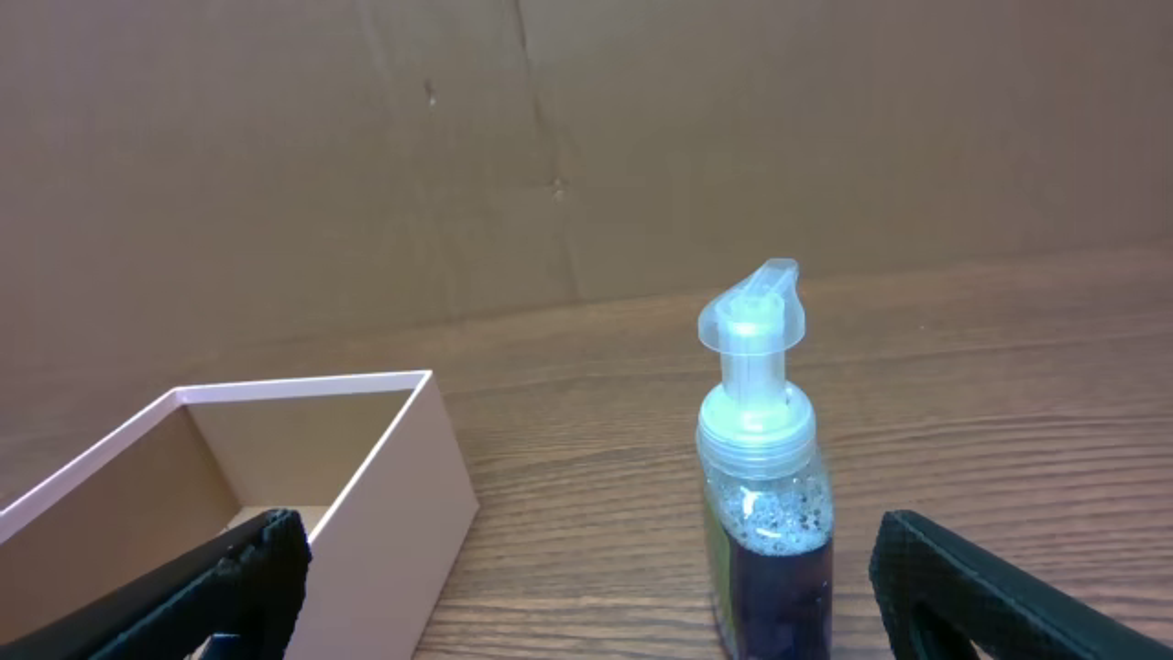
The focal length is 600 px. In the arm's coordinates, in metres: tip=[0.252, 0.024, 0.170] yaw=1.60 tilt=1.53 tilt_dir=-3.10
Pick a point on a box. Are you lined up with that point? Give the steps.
Box: at (332, 448)
Where the gripper would land if it went straight down: below the image
Error right in the image ≈ -0.189 m
Error up in the image ≈ 0.237 m
Image right, in the arm's axes = (cos(yaw), sin(yaw)) = (cos(1.60), sin(1.60)) = (-0.029, 1.000)
Image up, in the arm's axes = (-sin(yaw), cos(yaw)) = (-1.000, -0.029)
Move = error right × image right + error up × image up = -0.189 × (-0.029, 1.000) + 0.237 × (-1.000, -0.029) = (-0.232, -0.196) m
New position = tip + move = (0.252, 0.024) + (-0.232, -0.196) = (0.020, -0.172) m
Length of the move = √((-0.232)² + (-0.196)²) = 0.304 m
Lined up (within 0.02 m)? 0.304 ≥ 0.02, so no
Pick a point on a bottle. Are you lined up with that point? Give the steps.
Bottle: at (767, 484)
Where the gripper would land if it went straight down: below the image
Error right in the image ≈ 0.051 m
Error up in the image ≈ 0.089 m
Image right, in the arm's axes = (cos(yaw), sin(yaw)) = (cos(1.60), sin(1.60)) = (-0.029, 1.000)
Image up, in the arm's axes = (-sin(yaw), cos(yaw)) = (-1.000, -0.029)
Move = error right × image right + error up × image up = 0.051 × (-0.029, 1.000) + 0.089 × (-1.000, -0.029) = (-0.090, 0.048) m
New position = tip + move = (0.252, 0.024) + (-0.090, 0.048) = (0.162, 0.072) m
Length of the move = √((-0.090)² + 0.048²) = 0.102 m
Lined up (within 0.02 m)? 0.102 ≥ 0.02, so no
